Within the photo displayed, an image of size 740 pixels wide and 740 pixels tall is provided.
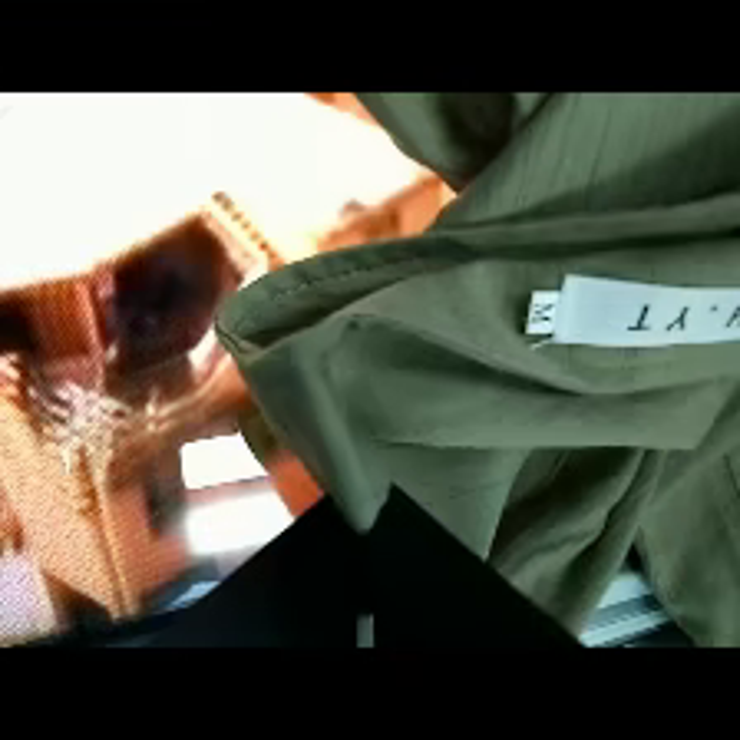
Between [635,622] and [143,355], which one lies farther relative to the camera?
[635,622]

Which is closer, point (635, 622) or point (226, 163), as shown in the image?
point (226, 163)

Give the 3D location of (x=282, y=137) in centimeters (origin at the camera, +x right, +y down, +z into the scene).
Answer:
(-1.3, -5.2, 16.7)

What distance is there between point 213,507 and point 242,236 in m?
0.070

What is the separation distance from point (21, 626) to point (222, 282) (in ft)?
0.335

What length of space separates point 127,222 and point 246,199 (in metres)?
0.025

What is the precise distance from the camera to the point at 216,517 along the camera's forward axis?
0.202m

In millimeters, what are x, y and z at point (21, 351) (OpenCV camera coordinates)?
(-69, -7, 169)

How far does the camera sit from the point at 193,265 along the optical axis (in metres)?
0.172

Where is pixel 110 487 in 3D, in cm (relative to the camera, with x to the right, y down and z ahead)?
(-5.6, 2.5, 19.0)

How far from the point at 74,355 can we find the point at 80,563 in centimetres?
5.6

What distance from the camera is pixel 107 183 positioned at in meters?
0.160

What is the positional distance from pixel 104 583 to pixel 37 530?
23 millimetres

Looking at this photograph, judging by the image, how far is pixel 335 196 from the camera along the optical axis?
17.6cm

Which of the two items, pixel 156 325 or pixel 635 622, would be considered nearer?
pixel 156 325

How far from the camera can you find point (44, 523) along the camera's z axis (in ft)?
0.620

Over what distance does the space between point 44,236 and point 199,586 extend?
0.327 ft

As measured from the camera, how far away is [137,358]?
178 mm

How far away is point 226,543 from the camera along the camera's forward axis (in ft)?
0.679

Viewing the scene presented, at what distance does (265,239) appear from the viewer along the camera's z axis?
0.175 metres

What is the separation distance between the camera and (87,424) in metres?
0.181
